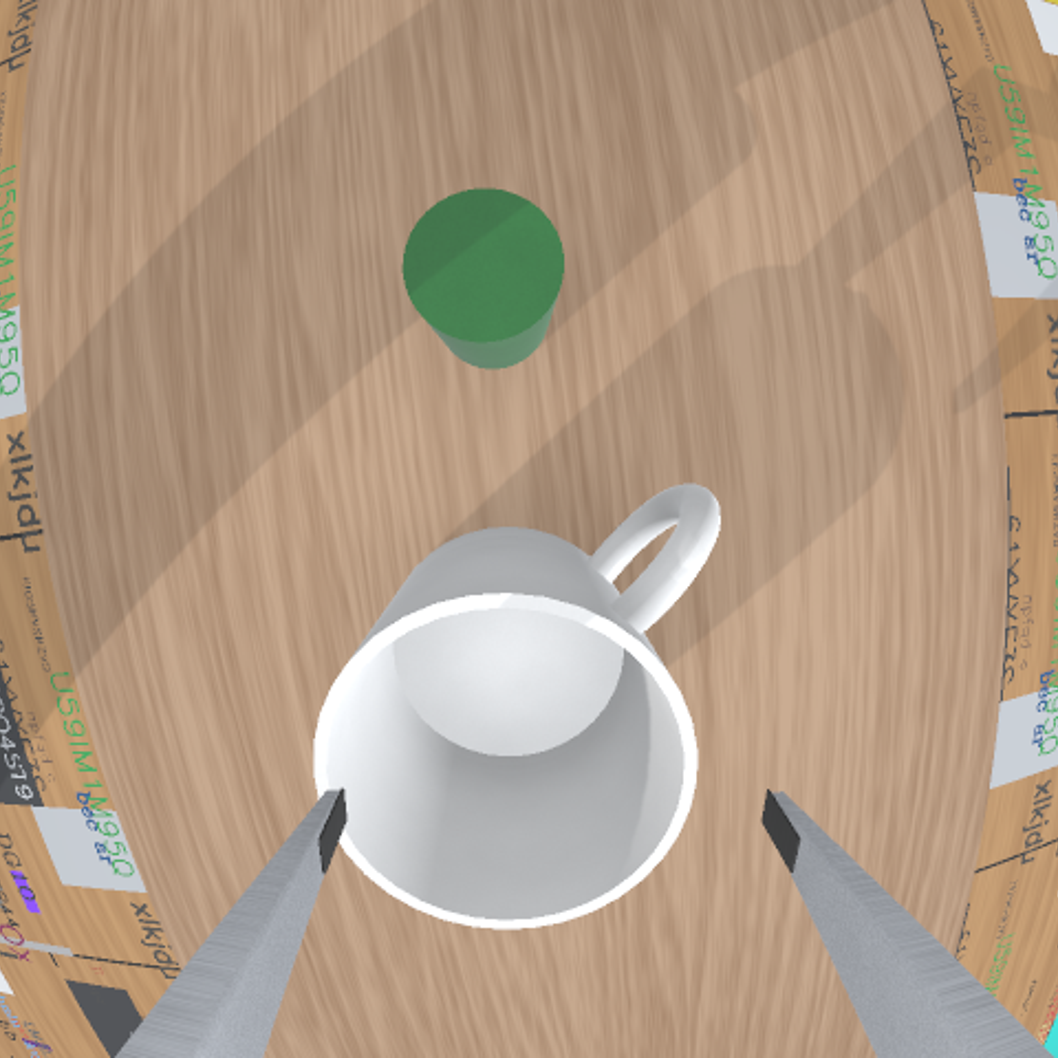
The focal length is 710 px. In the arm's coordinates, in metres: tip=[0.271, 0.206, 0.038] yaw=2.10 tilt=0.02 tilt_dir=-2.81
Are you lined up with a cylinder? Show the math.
Cylinder: pixel (486, 274)
Spot straight below the gripper: (541, 664)
Error right in the image: about -0.017 m
Error up in the image: about 0.113 m
Image right, in the arm's axes = (cos(yaw), sin(yaw)) = (cos(2.10), sin(2.10)) = (-0.505, 0.863)
Image up, in the arm's axes = (-sin(yaw), cos(yaw)) = (-0.863, -0.505)
Move = error right * image right + error up * image up = -0.017 * (-0.505, 0.863) + 0.113 * (-0.863, -0.505) = (-0.089, -0.072) m
Target = tip + move = (0.271, 0.206) + (-0.089, -0.072) = (0.182, 0.134) m
Length of the move = sqrt((-0.089)^2 + (-0.072)^2) = 0.114 m
Lined up (within 0.02 m)? 0.114 >= 0.02, so no
